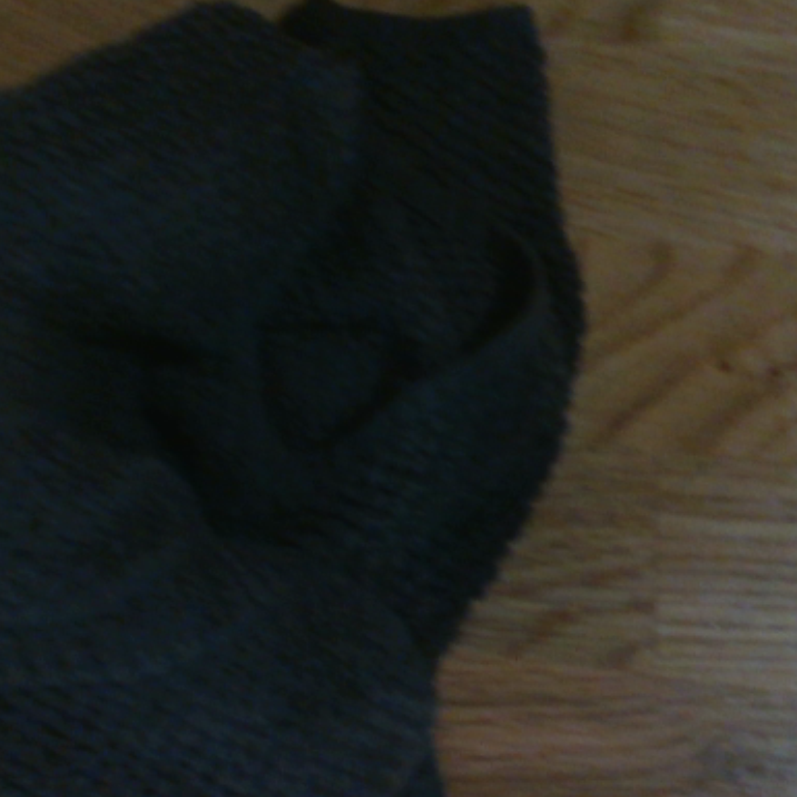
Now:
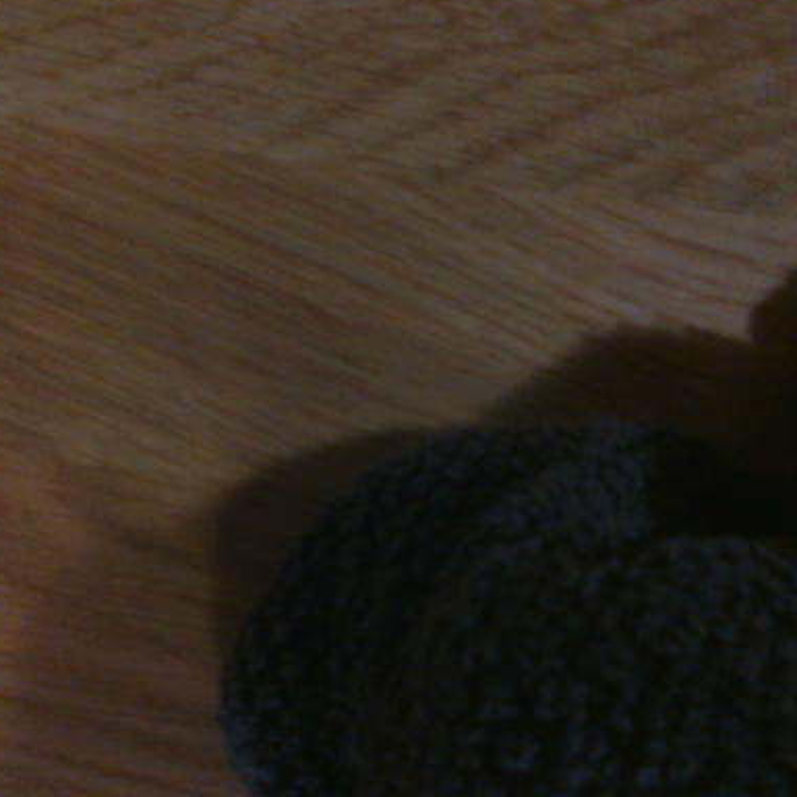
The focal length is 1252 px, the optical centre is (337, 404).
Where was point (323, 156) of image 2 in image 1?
out of view
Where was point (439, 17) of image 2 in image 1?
out of view
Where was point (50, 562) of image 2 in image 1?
out of view
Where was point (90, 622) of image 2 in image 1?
out of view
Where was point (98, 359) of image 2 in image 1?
out of view
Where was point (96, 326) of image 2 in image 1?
out of view
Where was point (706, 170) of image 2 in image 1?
out of view
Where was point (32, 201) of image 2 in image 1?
out of view
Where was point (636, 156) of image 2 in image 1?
out of view
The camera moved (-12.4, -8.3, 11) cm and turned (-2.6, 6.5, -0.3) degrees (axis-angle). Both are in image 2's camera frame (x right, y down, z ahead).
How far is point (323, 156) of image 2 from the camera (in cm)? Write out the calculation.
Match in image 1: out of view, so can't triangulate
Estimated depth ~ 19.5 cm
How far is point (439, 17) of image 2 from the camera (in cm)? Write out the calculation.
Match in image 1: out of view, so can't triangulate
Estimated depth ~ 20.1 cm
